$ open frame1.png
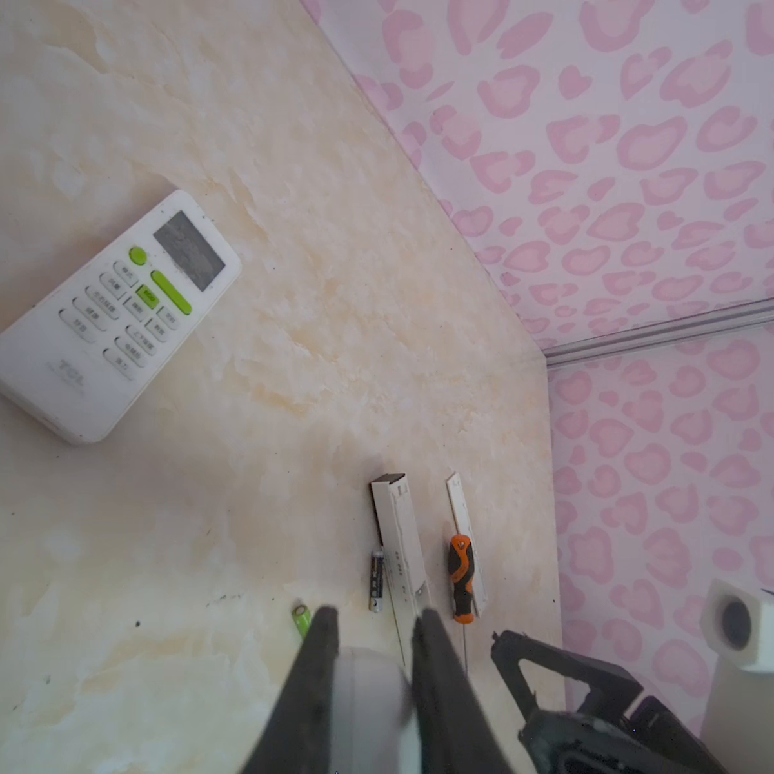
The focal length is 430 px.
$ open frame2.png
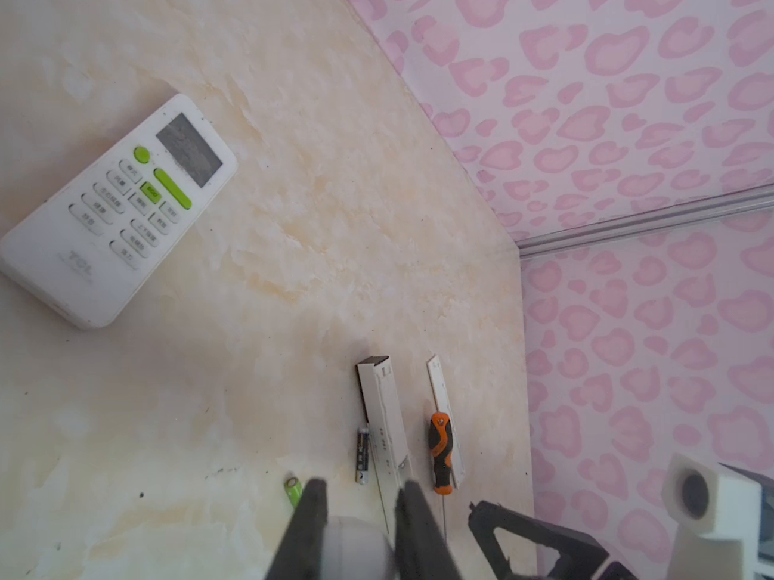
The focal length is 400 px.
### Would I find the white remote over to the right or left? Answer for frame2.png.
left

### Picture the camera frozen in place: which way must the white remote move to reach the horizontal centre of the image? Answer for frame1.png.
right

